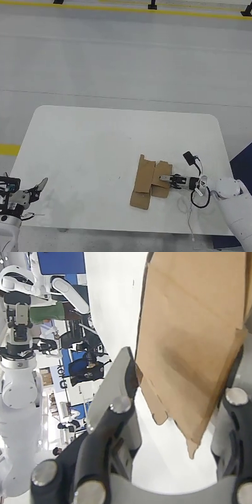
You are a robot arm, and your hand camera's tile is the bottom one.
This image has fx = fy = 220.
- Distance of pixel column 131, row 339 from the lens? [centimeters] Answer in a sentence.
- The camera sees pixel column 131, row 339 at a depth of 33.7 centimeters.
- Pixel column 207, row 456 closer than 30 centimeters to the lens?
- yep
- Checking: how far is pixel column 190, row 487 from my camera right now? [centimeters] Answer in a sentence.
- Pixel column 190, row 487 appears at a camera distance of 22.8 centimeters.
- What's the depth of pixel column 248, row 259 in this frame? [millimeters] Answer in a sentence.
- Seen from the camera, pixel column 248, row 259 lies at a depth of 77 millimeters.
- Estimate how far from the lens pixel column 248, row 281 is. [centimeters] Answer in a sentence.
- Seen from the camera, pixel column 248, row 281 lies at a depth of 8.0 centimeters.
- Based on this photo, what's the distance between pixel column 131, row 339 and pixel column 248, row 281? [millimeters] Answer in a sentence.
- The real-world distance between pixel column 131, row 339 and pixel column 248, row 281 is approximately 261 millimeters.
